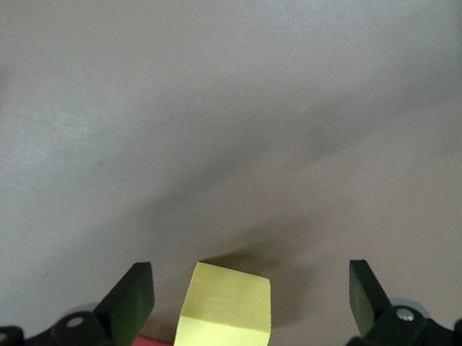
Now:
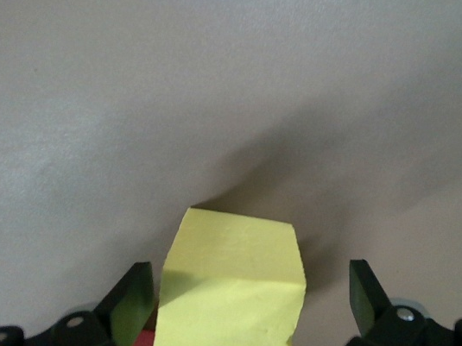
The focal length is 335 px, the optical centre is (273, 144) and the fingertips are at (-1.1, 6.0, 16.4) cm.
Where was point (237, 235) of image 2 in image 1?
[229, 289]
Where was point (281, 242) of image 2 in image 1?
[259, 295]
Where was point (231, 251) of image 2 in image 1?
[225, 302]
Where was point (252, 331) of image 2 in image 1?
out of view
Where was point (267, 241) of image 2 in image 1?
[249, 294]
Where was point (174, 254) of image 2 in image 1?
[187, 303]
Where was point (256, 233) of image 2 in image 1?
[242, 287]
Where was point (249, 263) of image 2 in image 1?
[236, 313]
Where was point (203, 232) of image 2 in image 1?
[207, 285]
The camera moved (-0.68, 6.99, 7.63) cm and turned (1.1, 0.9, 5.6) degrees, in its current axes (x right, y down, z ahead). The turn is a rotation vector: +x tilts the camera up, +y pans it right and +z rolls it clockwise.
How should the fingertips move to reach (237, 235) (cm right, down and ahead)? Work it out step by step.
Match in image 1: (229, 289)
Lens distortion: small
Corrected for the turn = (229, 289) rotated by (-1.1, -0.9, -5.6) degrees = (238, 301)
Parallax in y = 301 - 235 = 66 px
Pixels from centre = 301 - 144 = 157 px
Depth = (focal length * move down - pixels from centre * move ahead) / parallax = (335 * 6.99 - 157 * 7.63) / 66 = (2341.65 - 1197.91) / 66 = 1143.74 / 66 = 17.3 cm
Right of the camera = (x - centre x) * depth / focal length = (237 - 273) * 17.3 / 335 = -1.9 cm
Down from the camera = (y - centre y) * depth / focal length = (235 - 144) * 17.3 / 335 = 4.7 cm
Offset = (right, down, depth) - fingertips = (-1.9, 4.7, 17.3) - (-1.1, 6.0, 16.4) = (-0.8, -1.3, 0.9) cm
If I closed now, would that point be between the fingertips? maybe
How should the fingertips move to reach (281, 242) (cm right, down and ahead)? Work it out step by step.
Match in image 1: (259, 295)
Lens distortion: small
Corrected for the turn = (259, 295) rotated by (-1.1, -0.9, -5.6) degrees = (269, 304)
Parallax in y = 304 - 242 = 62 px
Pixels from centre = 304 - 144 = 160 px
Depth = (focal length * move down - pixels from centre * move ahead) / parallax = (335 * 6.99 - 160 * 7.63) / 62 = (2341.65 - 1220.8) / 62 = 1120.85 / 62 = 18.1 cm
Right of the camera = (x - centre x) * depth / focal length = (281 - 273) * 18.1 / 335 = 0.4 cm
Down from the camera = (y - centre y) * depth / focal length = (242 - 144) * 18.1 / 335 = 5.3 cm
Offset = (right, down, depth) - fingertips = (0.4, 5.3, 18.1) - (-1.1, 6.0, 16.4) = (1.5, -0.7, 1.7) cm
If I closed now, would that point be between the fingertips? no
